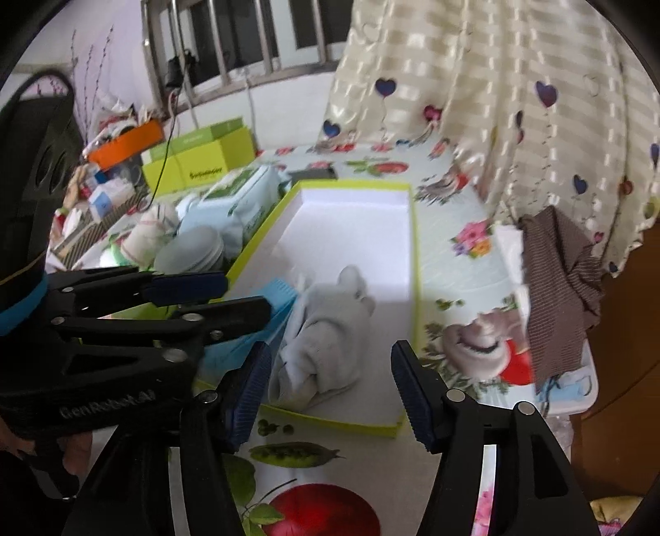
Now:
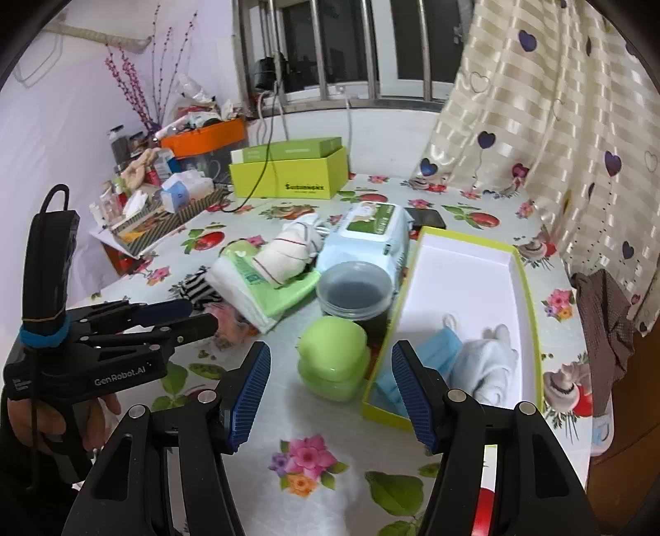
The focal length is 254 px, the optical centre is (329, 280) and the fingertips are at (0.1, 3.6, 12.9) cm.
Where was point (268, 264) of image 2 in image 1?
[130, 248]
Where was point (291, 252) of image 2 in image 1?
[146, 232]
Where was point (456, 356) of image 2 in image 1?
[286, 315]
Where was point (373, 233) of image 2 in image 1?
[225, 197]
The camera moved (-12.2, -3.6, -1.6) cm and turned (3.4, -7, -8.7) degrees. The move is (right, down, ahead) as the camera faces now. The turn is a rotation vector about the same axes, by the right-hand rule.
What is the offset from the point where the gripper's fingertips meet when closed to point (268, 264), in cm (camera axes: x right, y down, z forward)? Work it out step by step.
In image 1: (130, 248)
Lens distortion: too large to triangulate
Depth by eye ≈ 26.0 cm
Right of the camera ≈ -6.4 cm
Down from the camera ≈ -1.7 cm
From the fingertips = (right, down, depth) - fingertips = (-6.4, -1.7, 26.0) - (0.1, 3.6, 12.9) = (-6.5, -5.3, 13.1) cm
Between the fingers? no
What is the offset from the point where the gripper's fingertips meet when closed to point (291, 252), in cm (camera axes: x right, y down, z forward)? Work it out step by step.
In image 1: (146, 232)
Lens distortion: too large to triangulate
Depth by eye ≈ 26.4 cm
Right of the camera = (x - centre x) × depth / focal length = (291 - 329) × 26.4 / 254 = -3.9 cm
Down from the camera = (y - centre y) × depth / focal length = (252 - 280) × 26.4 / 254 = -2.9 cm
From the fingertips = (right, down, depth) - fingertips = (-3.9, -2.9, 26.4) - (0.1, 3.6, 12.9) = (-4.0, -6.5, 13.5) cm
Between the fingers? no
